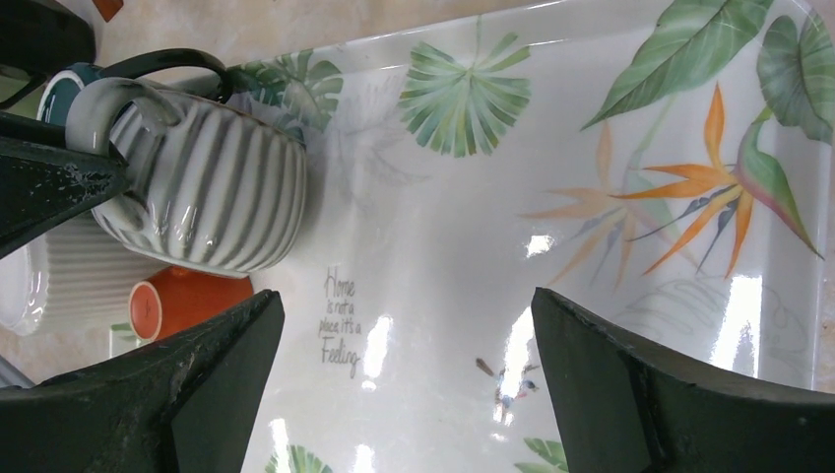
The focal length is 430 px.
[request] Between the leaf-print tray at (572,147) and the orange cup, which object is the closer one to the gripper's fingertips?
[reply] The leaf-print tray
[request] Tell me: right or left, which direction moves the gripper away from the striped mug?
[reply] Right
[request] Does the striped mug need to move down or up in the image so that it reaches the orange cup?
[reply] Down
